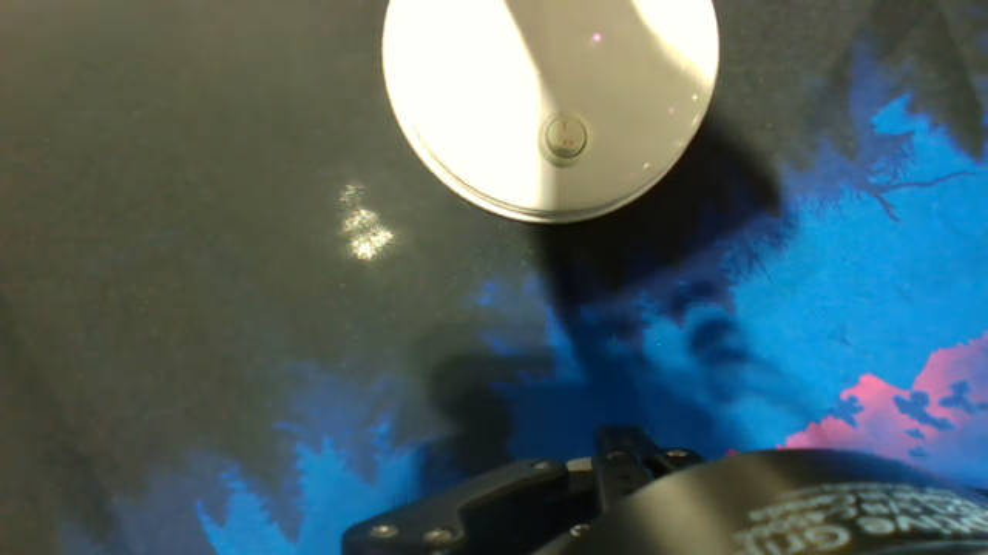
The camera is 0.31 m above the table.
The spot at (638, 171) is 0.02 m above the table.
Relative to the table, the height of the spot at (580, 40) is 0.03 m.
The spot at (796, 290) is 0.00 m above the table.
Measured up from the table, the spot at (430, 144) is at 0.02 m.
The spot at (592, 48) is 0.03 m above the table.
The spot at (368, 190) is 0.00 m above the table.
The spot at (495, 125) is 0.03 m above the table.
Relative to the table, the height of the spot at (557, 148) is 0.03 m.
